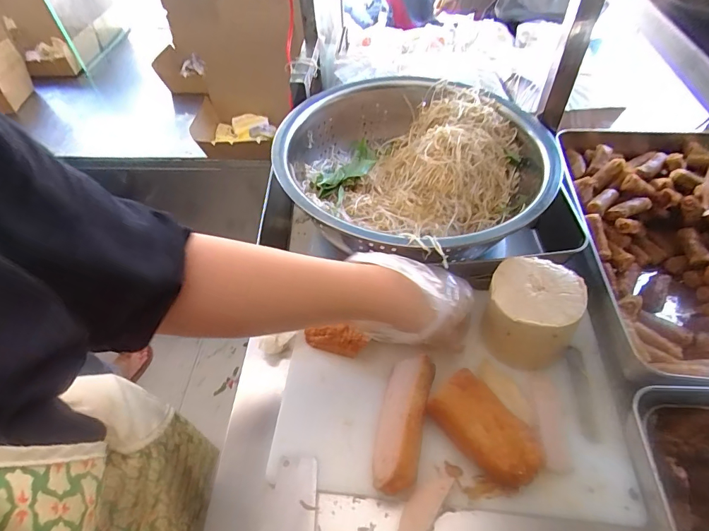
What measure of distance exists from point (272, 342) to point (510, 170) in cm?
41.5

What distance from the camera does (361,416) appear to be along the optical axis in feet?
1.448

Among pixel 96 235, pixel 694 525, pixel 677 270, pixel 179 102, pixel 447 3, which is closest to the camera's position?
pixel 96 235

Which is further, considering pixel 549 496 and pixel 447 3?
pixel 447 3

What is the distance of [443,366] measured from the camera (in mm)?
454

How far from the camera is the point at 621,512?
0.376 m

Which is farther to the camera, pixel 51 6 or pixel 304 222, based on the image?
pixel 51 6

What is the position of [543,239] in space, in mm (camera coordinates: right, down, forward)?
(285, -39, 620)

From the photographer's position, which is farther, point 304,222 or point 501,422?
point 304,222

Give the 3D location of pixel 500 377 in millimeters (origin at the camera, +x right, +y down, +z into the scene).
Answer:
(159, 122, 448)

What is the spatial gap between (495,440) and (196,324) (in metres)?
0.286

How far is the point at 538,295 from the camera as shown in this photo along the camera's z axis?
42.5 cm

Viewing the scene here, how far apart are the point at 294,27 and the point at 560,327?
0.659 metres

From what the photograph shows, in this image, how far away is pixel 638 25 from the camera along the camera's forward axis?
58.6 cm

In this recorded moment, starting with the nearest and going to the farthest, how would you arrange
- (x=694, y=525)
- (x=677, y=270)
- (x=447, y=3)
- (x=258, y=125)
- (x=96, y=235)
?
(x=96, y=235)
(x=694, y=525)
(x=677, y=270)
(x=258, y=125)
(x=447, y=3)

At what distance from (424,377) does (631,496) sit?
214mm

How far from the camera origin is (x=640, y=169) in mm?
586

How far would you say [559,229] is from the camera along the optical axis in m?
0.596

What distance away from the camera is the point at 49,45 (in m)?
1.008

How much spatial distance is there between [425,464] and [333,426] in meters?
0.101

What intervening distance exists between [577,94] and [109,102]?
106.7cm

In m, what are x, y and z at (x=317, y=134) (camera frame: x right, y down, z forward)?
(-0.057, -0.202, 0.635)

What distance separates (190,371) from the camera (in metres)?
1.356
